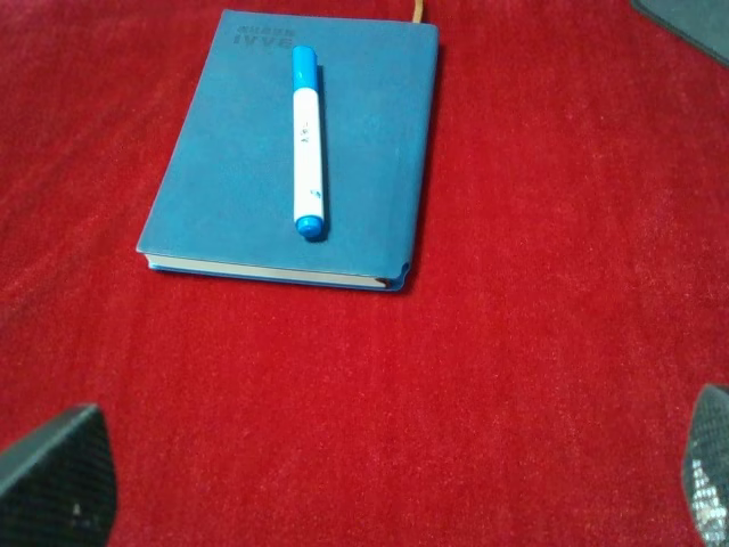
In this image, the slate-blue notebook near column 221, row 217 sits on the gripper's left.
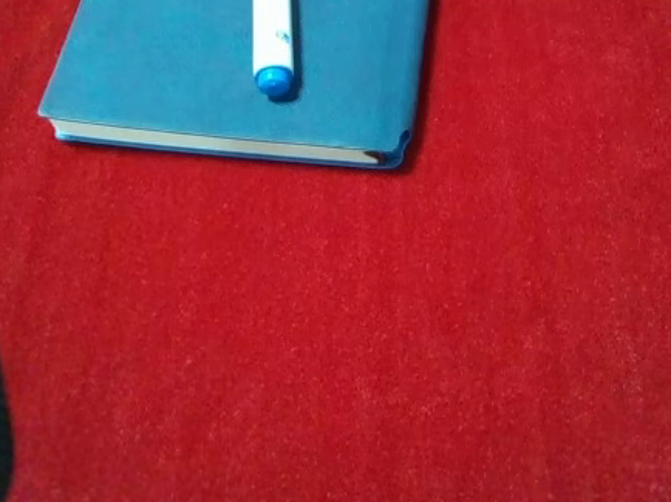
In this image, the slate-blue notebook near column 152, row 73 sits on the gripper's left.
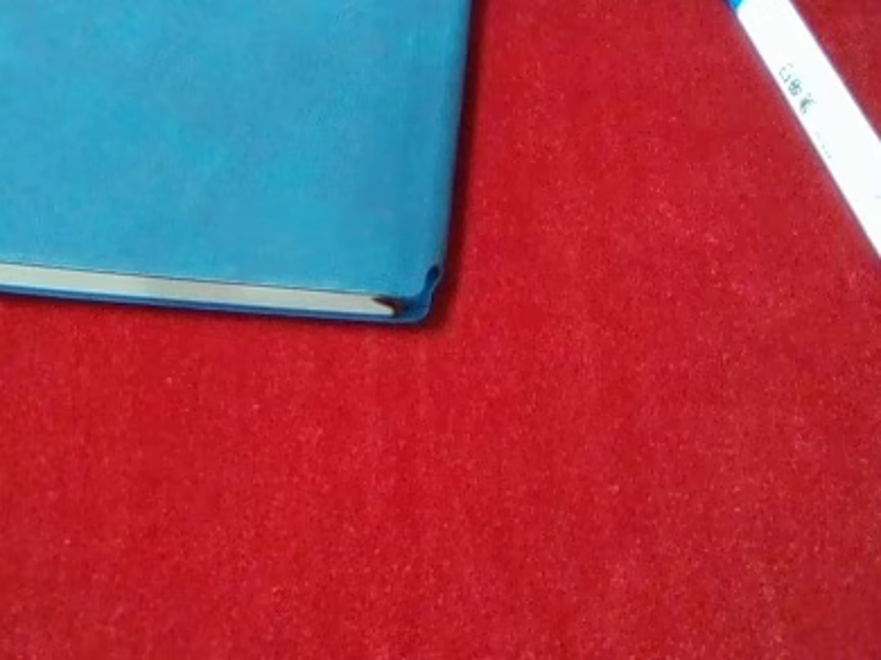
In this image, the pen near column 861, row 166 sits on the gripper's right.
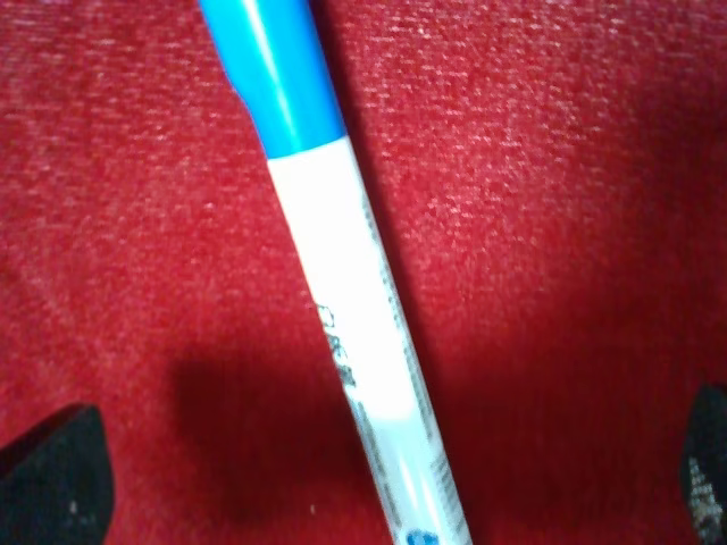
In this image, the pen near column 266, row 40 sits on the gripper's left.
